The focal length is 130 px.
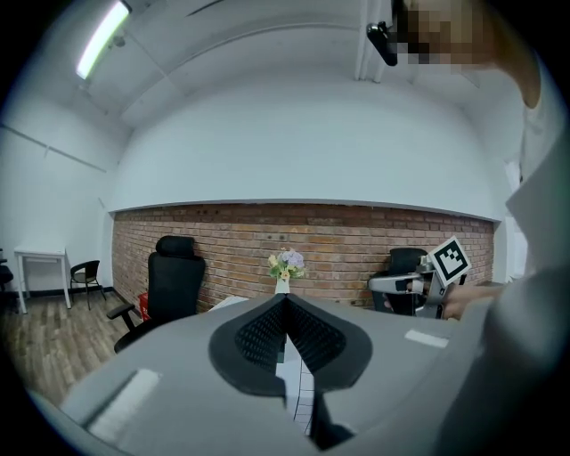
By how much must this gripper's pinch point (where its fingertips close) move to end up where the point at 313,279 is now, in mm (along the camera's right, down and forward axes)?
(174, 278, 710)

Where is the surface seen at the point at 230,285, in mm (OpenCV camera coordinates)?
(-394, 420, 893)

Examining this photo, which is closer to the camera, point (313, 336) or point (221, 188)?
point (313, 336)

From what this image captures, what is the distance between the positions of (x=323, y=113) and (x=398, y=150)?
0.60 meters

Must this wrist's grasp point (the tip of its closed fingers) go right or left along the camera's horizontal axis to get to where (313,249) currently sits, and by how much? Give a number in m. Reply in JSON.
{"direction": "right", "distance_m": 0.174}

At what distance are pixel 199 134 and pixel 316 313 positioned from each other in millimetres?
1513

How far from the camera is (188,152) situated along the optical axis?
0.95m

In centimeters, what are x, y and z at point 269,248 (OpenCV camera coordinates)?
(-10.1, 13.7, 88.6)

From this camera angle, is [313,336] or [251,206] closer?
[313,336]

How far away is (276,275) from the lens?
2.280ft

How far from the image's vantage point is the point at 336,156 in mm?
755

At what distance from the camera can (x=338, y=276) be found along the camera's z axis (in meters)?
0.80

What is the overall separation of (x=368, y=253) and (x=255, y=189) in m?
0.83

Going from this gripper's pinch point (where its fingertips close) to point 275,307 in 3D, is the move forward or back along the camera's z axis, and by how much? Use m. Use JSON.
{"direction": "back", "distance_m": 0.020}

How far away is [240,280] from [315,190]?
0.78 meters

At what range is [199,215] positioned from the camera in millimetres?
1006

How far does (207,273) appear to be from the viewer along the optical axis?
3.053ft

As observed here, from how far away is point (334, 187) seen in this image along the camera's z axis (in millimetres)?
733

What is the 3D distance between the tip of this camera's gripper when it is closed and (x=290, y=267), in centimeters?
56.1

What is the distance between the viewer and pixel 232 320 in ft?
0.21

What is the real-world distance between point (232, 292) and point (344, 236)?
86.6cm

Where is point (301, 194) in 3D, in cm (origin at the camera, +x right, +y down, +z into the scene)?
(9.7, -19.0, 75.6)

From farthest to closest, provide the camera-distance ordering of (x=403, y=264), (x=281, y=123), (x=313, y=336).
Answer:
(x=281, y=123), (x=403, y=264), (x=313, y=336)

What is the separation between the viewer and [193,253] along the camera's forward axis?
2.957ft

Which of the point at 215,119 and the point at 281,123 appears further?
the point at 215,119

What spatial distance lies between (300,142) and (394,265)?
3.137ft

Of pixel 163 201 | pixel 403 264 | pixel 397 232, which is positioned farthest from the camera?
pixel 163 201
